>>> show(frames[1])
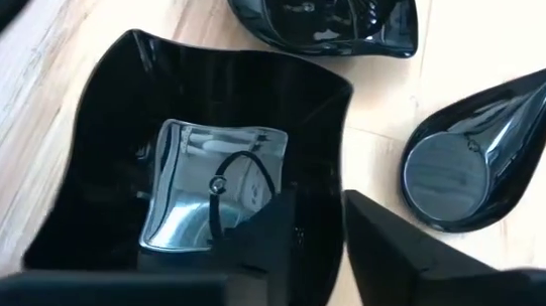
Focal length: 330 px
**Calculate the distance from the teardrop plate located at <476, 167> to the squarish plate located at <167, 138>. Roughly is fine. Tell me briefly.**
It's about 0.13 metres.

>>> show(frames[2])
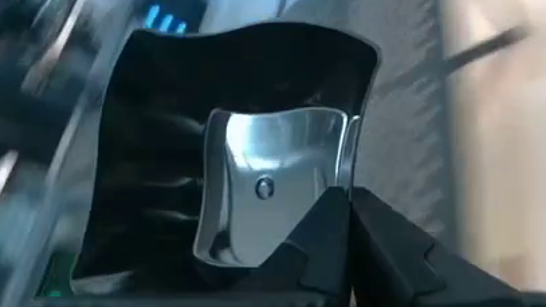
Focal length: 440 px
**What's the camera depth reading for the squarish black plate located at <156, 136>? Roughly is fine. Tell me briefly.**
0.16 metres.

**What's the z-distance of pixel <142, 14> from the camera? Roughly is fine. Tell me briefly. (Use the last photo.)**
That's 3.40 metres.

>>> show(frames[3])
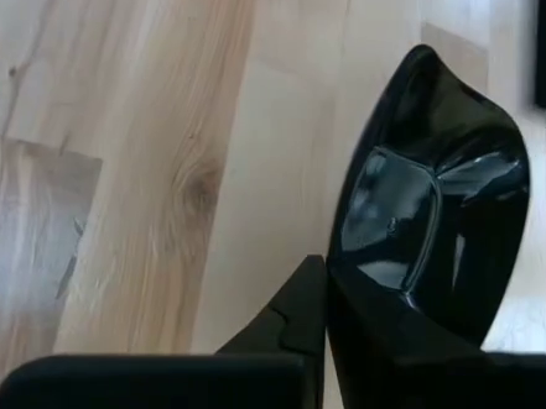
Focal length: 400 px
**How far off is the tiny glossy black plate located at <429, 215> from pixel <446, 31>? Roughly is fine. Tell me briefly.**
Looks like 0.14 metres.

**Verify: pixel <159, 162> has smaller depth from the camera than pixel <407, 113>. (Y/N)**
N

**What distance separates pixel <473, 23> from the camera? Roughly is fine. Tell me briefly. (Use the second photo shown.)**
I'd say 0.42 metres.

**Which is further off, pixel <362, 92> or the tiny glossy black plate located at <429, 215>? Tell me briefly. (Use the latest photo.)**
The farther one is pixel <362, 92>.

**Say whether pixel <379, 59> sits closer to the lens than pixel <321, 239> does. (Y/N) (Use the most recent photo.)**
N

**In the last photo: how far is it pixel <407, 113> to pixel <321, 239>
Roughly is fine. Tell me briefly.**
Looks like 0.07 metres.

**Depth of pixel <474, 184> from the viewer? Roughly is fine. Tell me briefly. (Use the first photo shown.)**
It's about 0.13 metres away.

